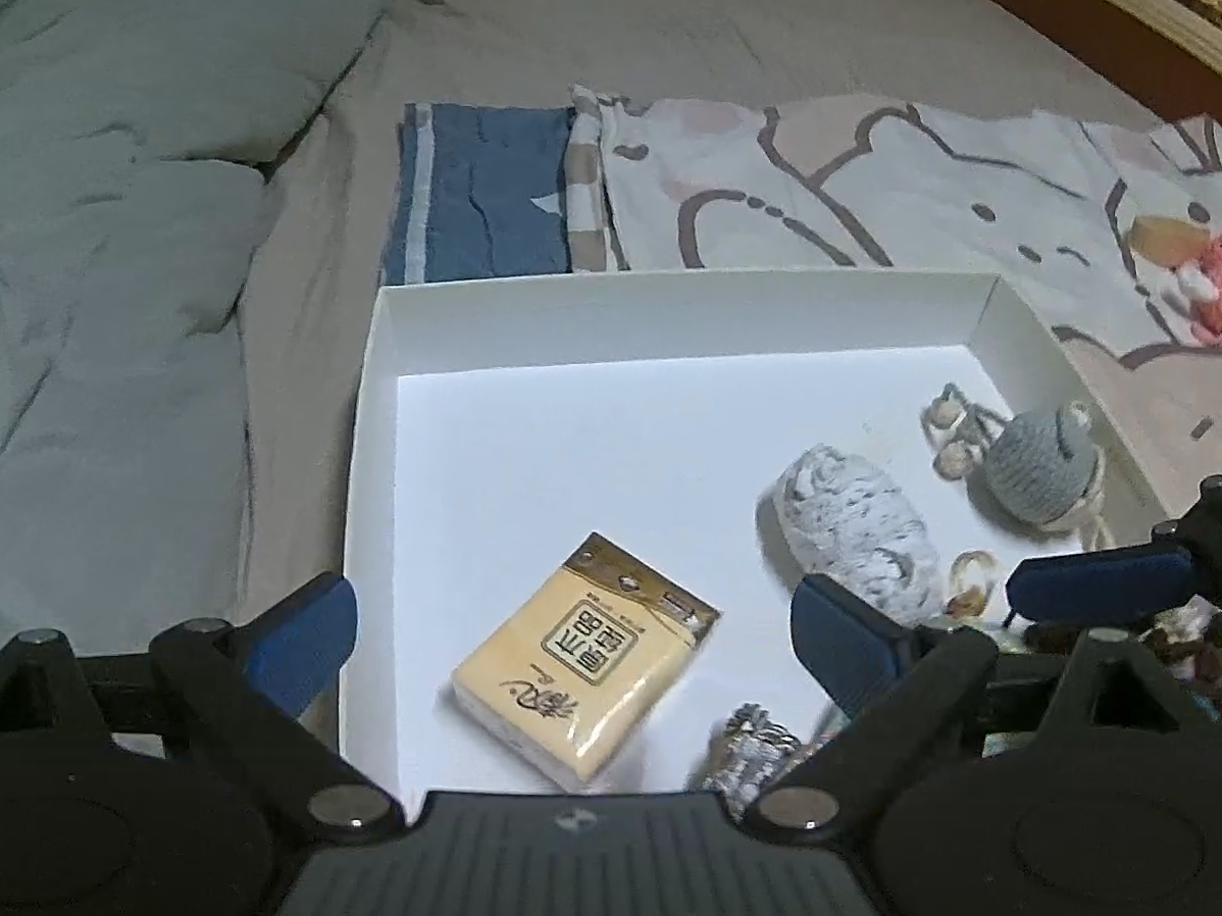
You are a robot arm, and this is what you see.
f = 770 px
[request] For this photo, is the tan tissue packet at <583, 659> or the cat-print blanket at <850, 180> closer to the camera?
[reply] tan tissue packet
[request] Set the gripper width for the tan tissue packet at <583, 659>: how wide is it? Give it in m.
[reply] 0.051
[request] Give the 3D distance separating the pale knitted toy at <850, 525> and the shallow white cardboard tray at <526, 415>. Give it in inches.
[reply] 5.8
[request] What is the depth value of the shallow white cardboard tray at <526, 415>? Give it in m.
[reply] 0.333
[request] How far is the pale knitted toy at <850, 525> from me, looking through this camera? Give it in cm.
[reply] 25.0
